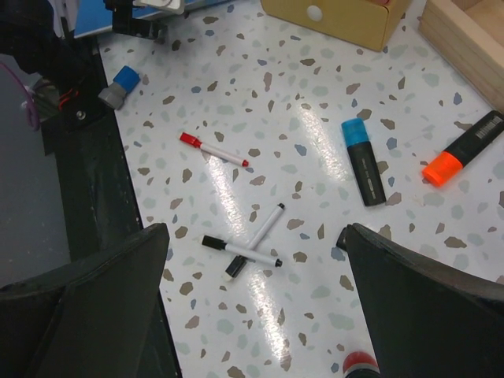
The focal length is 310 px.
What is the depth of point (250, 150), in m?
0.408
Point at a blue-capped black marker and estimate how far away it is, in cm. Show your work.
Pixel: (359, 149)
Edge pixels: (351, 119), (375, 204)
Apparent size = sqrt((375 - 351)^2 + (204 - 119)^2) = 88 px
Real size: about 10.5 cm
Depth = focal length * real size / apparent size = 310 * 10.5 / 88 = 37.0 cm
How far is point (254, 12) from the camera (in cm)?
46.7
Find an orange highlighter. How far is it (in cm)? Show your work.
Pixel: (457, 155)
Edge pixels: (457, 139), (473, 157)
Apparent size = sqrt((473 - 457)^2 + (157 - 139)^2) = 24 px
Real size: about 2.6 cm
Depth = focal length * real size / apparent size = 310 * 2.6 / 24 = 33.6 cm
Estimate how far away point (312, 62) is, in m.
0.420
